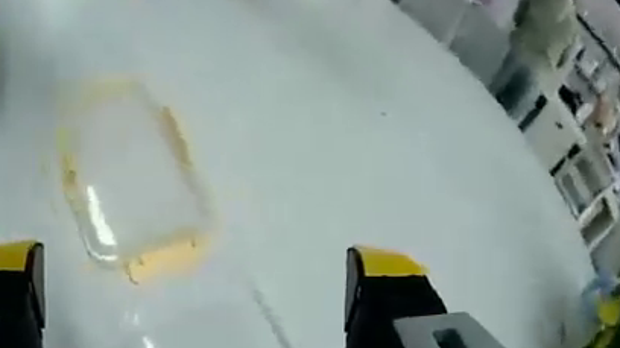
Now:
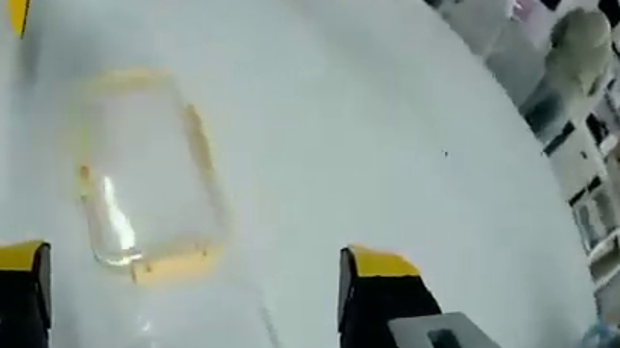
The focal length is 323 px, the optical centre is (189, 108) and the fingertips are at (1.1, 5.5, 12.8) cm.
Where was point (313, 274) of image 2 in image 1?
[304, 259]
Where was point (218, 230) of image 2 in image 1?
[203, 222]
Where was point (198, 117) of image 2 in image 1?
[174, 119]
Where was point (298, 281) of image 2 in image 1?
[290, 267]
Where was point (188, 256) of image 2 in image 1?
[178, 248]
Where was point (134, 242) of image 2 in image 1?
[120, 240]
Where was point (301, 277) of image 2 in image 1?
[292, 262]
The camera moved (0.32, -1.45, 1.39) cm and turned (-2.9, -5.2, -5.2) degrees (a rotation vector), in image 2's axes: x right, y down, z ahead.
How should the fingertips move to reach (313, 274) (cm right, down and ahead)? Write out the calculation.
Same point in image 1: (304, 259)
Lens distortion: too large to triangulate
Depth by eye ≈ 22.7 cm
Right of the camera ≈ 10.3 cm
Down from the camera ≈ 13.7 cm
From the fingertips = (right, down, depth) - fingertips = (10.3, 13.7, 22.7) - (1.1, 5.5, 12.8) = (9.2, 8.2, 9.9) cm
Between the fingers? no
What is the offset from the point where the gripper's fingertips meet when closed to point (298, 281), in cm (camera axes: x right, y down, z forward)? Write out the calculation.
Same point in image 1: (290, 267)
Lens distortion: too large to triangulate
Depth by eye ≈ 22.2 cm
Right of the camera ≈ 8.8 cm
Down from the camera ≈ 14.0 cm
From the fingertips = (right, down, depth) - fingertips = (8.8, 14.0, 22.2) - (1.1, 5.5, 12.8) = (7.7, 8.5, 9.4) cm
Between the fingers? no
